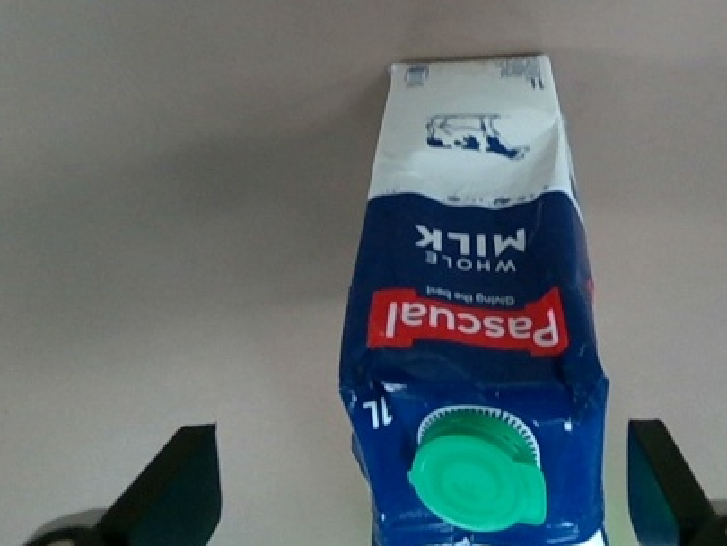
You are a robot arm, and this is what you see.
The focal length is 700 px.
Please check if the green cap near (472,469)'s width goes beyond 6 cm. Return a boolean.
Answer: False
